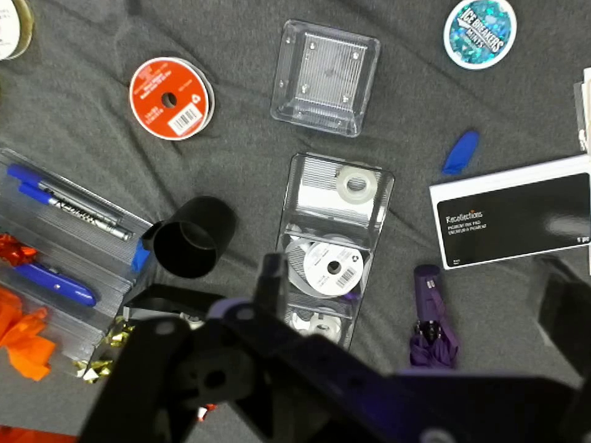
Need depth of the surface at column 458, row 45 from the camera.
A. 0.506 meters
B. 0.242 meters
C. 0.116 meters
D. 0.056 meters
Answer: A.
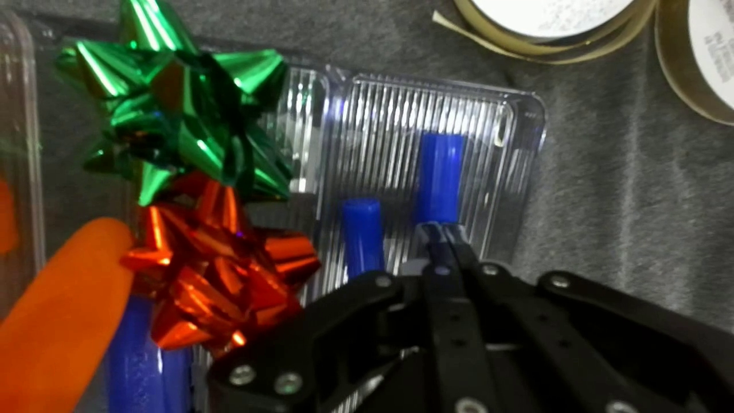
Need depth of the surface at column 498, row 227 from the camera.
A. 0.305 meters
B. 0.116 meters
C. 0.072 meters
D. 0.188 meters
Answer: D.
